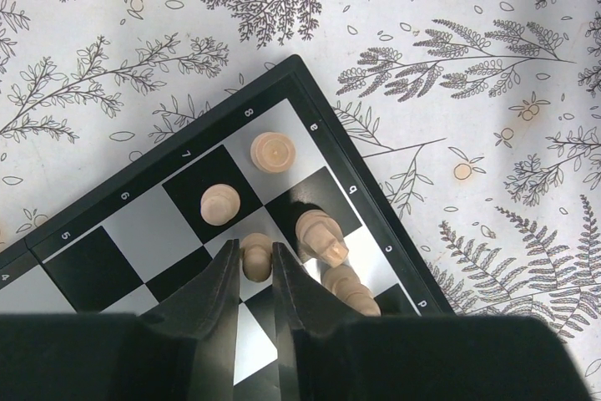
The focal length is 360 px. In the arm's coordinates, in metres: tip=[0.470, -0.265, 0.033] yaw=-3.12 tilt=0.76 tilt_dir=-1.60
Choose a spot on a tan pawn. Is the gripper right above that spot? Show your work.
Tan pawn: pixel (220, 202)
Spot straight below the gripper: (258, 249)
Offset right in the image ~ -0.016 m
Offset up in the image ~ 0.019 m
Image right, in the arm's axes = (cos(yaw), sin(yaw)) = (cos(-3.12), sin(-3.12)) = (-1.000, -0.022)
Image up, in the arm's axes = (-sin(yaw), cos(yaw)) = (0.022, -1.000)
Move = offset right * image right + offset up * image up = -0.016 * (-1.000, -0.022) + 0.019 * (0.022, -1.000) = (0.016, -0.019) m
Target = tip + move = (0.470, -0.265) + (0.016, -0.019) = (0.486, -0.284) m
Distance to move = sqrt(0.016**2 + (-0.019)**2) = 0.025 m
Lined up (within 0.02 m)? 0.025 >= 0.02, so no
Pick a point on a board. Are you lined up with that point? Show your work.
Board: pixel (129, 242)
Spot straight below the gripper: (258, 249)
Offset right in the image ~ -0.056 m
Offset up in the image ~ 0.000 m
Image right, in the arm's axes = (cos(yaw), sin(yaw)) = (cos(-3.12), sin(-3.12)) = (-1.000, -0.022)
Image up, in the arm's axes = (-sin(yaw), cos(yaw)) = (0.022, -1.000)
Move = offset right * image right + offset up * image up = -0.056 * (-1.000, -0.022) + 0.000 * (0.022, -1.000) = (0.056, 0.001) m
Target = tip + move = (0.470, -0.265) + (0.056, 0.001) = (0.526, -0.264) m
Distance to move = sqrt(0.056**2 + 0.001**2) = 0.056 m
Lined up (within 0.02 m)? 0.056 >= 0.02, so no
